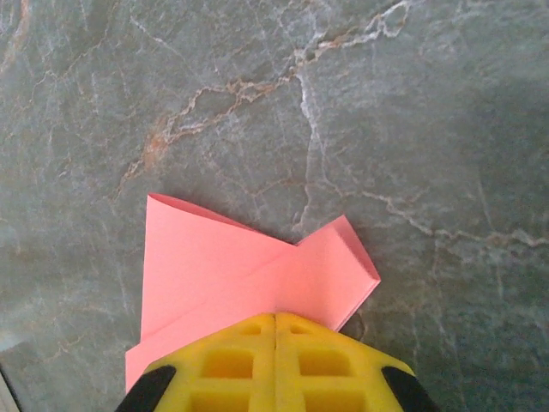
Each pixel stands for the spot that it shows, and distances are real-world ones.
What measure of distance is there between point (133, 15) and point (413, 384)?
0.132 metres

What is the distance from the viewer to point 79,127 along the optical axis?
0.145m

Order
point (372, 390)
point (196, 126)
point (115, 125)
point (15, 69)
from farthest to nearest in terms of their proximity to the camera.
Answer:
point (15, 69) → point (115, 125) → point (196, 126) → point (372, 390)

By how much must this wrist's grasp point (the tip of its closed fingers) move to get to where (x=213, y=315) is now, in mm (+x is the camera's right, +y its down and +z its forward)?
(-21, 0, 11)

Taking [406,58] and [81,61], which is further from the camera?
[81,61]

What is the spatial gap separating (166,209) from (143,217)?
2.0 cm

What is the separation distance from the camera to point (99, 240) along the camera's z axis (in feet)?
0.489

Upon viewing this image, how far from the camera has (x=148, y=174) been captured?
121mm

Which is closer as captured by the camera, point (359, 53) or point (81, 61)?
point (359, 53)

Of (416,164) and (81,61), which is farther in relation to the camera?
(81,61)

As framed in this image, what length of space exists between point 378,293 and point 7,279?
26.0 centimetres

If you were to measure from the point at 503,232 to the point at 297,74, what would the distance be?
0.056 metres

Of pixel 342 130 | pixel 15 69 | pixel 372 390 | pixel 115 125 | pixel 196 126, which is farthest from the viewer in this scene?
pixel 15 69

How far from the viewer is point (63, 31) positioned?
0.459ft

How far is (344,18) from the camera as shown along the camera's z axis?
0.073 metres

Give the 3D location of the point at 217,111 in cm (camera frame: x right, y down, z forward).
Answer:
(-1.8, -2.7, 9.8)

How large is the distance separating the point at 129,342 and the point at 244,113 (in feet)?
0.381

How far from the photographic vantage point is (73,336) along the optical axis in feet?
0.592

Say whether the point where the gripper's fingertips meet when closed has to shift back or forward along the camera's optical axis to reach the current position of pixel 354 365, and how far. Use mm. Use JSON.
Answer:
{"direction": "back", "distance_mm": 28}

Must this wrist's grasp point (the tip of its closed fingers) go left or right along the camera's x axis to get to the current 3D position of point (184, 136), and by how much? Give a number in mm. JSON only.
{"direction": "left", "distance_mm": 31}

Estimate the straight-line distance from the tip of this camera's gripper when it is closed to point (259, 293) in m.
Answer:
0.011

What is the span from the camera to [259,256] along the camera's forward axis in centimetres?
9.3

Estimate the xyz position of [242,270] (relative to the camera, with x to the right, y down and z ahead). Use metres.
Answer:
(-0.010, 0.020, 0.097)

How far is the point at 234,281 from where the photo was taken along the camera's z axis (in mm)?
99

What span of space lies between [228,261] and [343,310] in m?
0.037

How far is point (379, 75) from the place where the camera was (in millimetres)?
71

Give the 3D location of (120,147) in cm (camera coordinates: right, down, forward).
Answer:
(-6.1, -2.2, 12.9)
